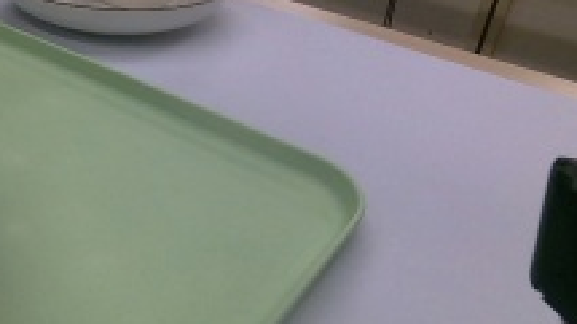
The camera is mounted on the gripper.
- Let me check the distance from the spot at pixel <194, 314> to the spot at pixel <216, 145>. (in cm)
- They're about 11.1 centimetres apart.
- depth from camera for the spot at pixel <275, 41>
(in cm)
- Roughly 43.9 centimetres from the viewpoint.
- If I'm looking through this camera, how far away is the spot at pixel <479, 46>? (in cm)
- Close to 155.6 centimetres.
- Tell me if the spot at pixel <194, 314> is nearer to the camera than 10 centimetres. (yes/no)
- No.
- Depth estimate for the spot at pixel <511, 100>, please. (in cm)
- Roughly 41.2 centimetres from the viewpoint.
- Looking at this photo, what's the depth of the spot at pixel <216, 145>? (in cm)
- Somewhere near 29.4 centimetres.
